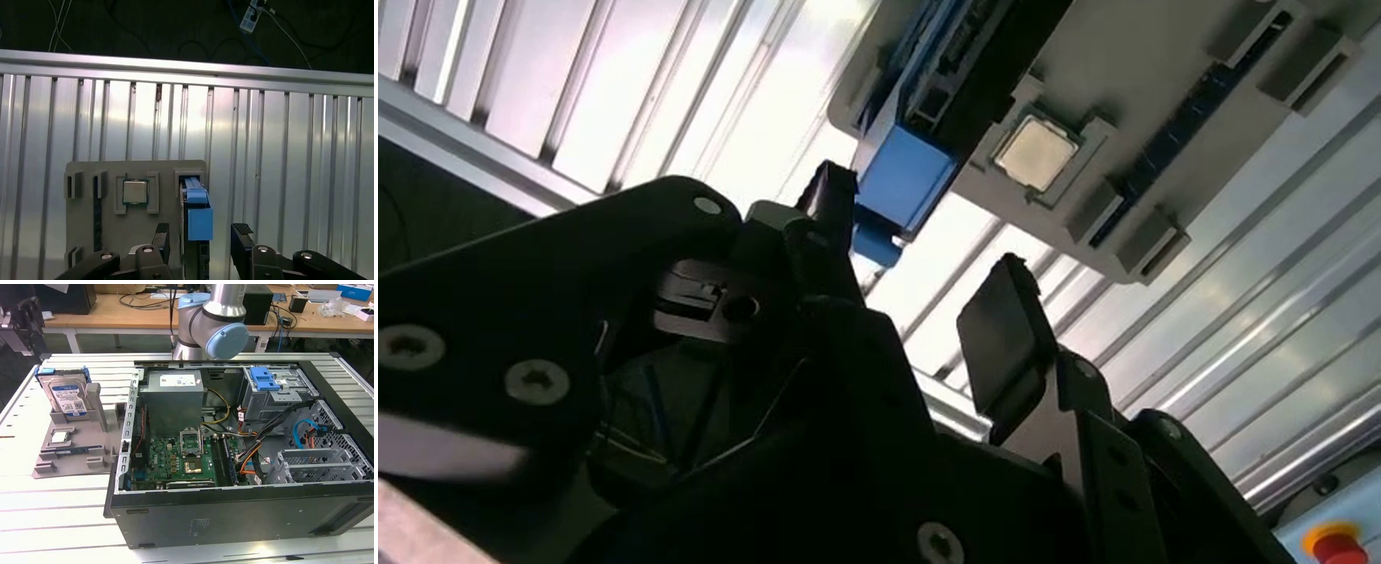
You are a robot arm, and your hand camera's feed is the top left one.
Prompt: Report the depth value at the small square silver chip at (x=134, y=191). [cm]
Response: Estimated at 32.8 cm.

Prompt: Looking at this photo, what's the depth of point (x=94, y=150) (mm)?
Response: Close to 348 mm.

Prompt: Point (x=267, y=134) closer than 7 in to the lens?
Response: No.

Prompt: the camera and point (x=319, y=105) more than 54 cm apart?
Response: No.

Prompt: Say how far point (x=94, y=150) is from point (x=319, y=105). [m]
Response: About 0.355 m apart.

